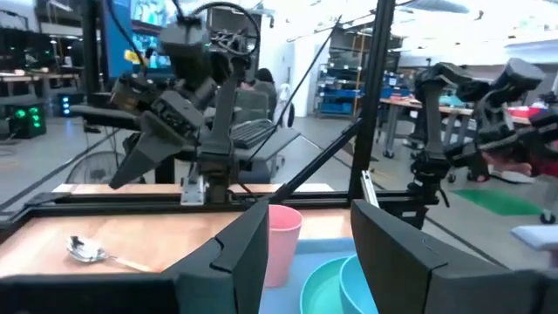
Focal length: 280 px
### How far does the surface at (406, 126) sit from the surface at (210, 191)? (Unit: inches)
roughly 174.8 in

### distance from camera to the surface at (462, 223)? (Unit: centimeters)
roughly 251.5 cm

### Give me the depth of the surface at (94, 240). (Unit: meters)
roughly 0.522 m

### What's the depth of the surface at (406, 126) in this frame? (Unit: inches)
roughly 176.7 in

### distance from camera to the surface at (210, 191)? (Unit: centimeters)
roughly 66.4 cm

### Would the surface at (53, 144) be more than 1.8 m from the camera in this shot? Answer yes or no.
yes

